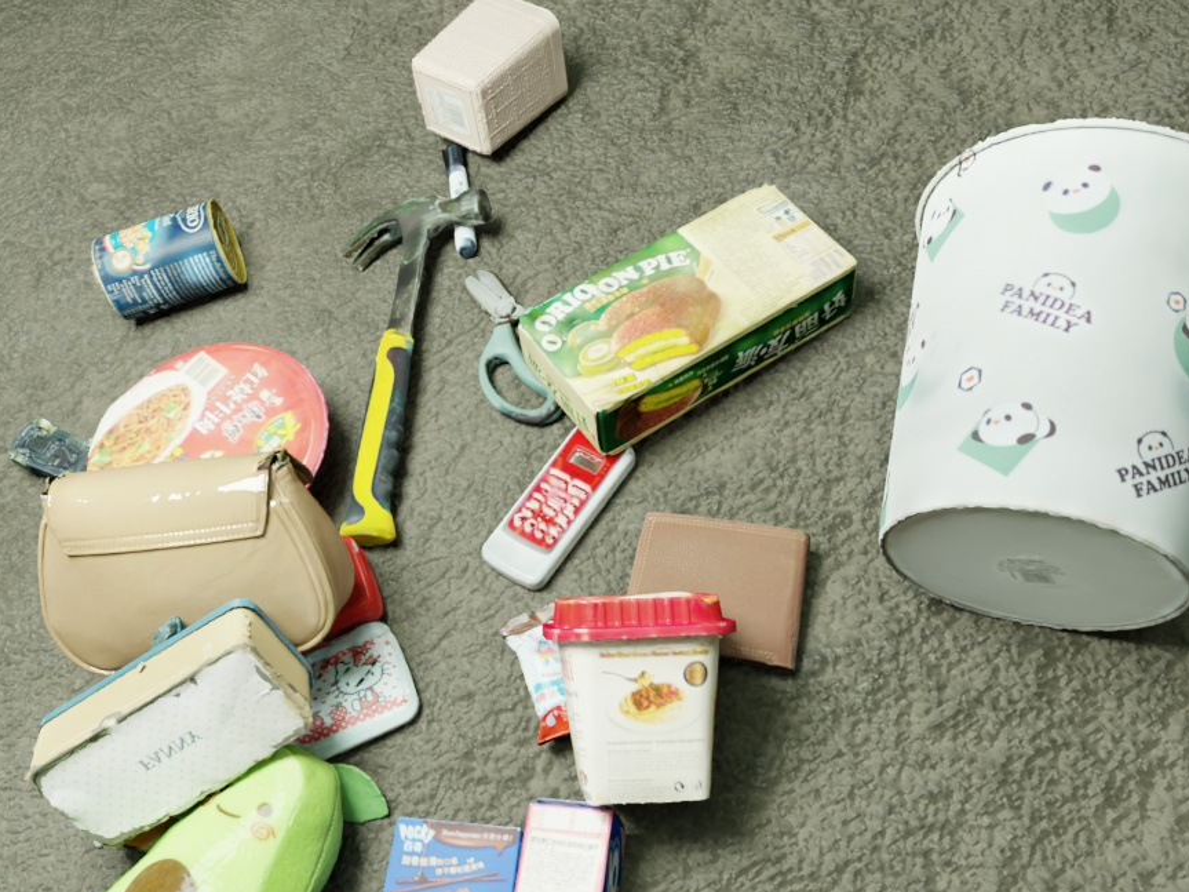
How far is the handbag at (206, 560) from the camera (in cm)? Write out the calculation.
Edge pixels: (38, 582), (347, 548)
Physical size: about 21.1 cm
Apparent size = sqrt((347 - 38)^2 + (582 - 548)^2) = 311 px
Focal length: about 1260 px
Depth = focal length * physical size / apparent size = 1260 * 21.1 / 311 = 85.5 cm
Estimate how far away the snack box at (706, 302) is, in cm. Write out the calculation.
Edge pixels: (551, 396), (827, 232)
Physical size: about 24.5 cm
Apparent size = sqrt((827 - 551)^2 + (396 - 232)^2) = 321 px
Depth = focal length * physical size / apparent size = 1260 * 24.5 / 321 = 96.2 cm
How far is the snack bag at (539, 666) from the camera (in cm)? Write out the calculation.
Edge pixels: (523, 613), (566, 736)
Physical size: about 8.9 cm
Apparent size = sqrt((566 - 523)^2 + (736 - 613)^2) = 130 px
Depth = focal length * physical size / apparent size = 1260 * 8.9 / 130 = 86.3 cm
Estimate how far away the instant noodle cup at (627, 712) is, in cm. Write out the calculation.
Edge pixels: (637, 595), (637, 804)
Physical size: about 13.2 cm
Apparent size = 804 - 595 = 209 px
Depth = focal length * physical size / apparent size = 1260 * 13.2 / 209 = 79.6 cm
